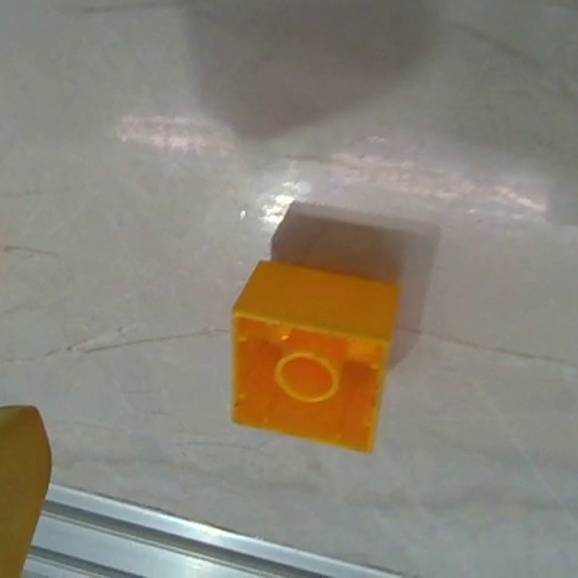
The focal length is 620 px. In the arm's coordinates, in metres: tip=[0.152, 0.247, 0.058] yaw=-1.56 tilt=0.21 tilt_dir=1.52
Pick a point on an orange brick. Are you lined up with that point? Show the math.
Orange brick: at (310, 356)
Going straight down, the gripper lands at: (357, 317)
Offset right in the picture ≈ -0.009 m
Offset up in the picture ≈ -0.009 m
Picture right, in the arm's axes = (cos(yaw), sin(yaw)) = (cos(-1.56), sin(-1.56)) = (0.011, -1.000)
Picture up, in the arm's axes = (-sin(yaw), cos(yaw)) = (1.000, 0.011)
Move = offset right · picture right + offset up · picture up = -0.009 · (0.011, -1.000) + (-0.009) · (1.000, 0.011) = (-0.009, 0.009) m
New position = tip + move = (0.152, 0.247) + (-0.009, 0.009) = (0.143, 0.256) m
Length of the move = √((-0.009)² + 0.009²) = 0.013 m
Lined up (within 0.02 m)? 0.013 < 0.02, so yes
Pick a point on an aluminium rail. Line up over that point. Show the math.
Aluminium rail: at (181, 542)
Going straight down, the gripper lands at: (357, 317)
Offset right in the picture ≈ -0.061 m
Offset up in the picture ≈ -0.115 m
Picture right, in the arm's axes = (cos(yaw), sin(yaw)) = (cos(-1.56), sin(-1.56)) = (0.011, -1.000)
Picture up, in the arm's axes = (-sin(yaw), cos(yaw)) = (1.000, 0.011)
Move = offset right · picture right + offset up · picture up = -0.061 · (0.011, -1.000) + (-0.115) · (1.000, 0.011) = (-0.116, 0.060) m
New position = tip + move = (0.152, 0.247) + (-0.116, 0.060) = (0.036, 0.307) m
Length of the move = √((-0.116)² + 0.060²) = 0.131 m
Lined up before moving (within 0.02 m)? 0.131 ≥ 0.02, so no
